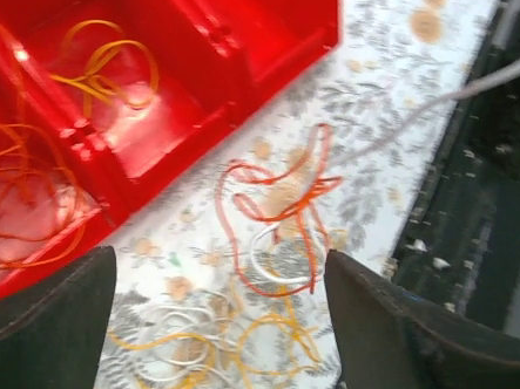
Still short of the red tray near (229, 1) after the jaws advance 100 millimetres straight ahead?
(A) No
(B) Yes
(B) Yes
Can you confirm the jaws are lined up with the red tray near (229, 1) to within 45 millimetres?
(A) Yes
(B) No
(B) No
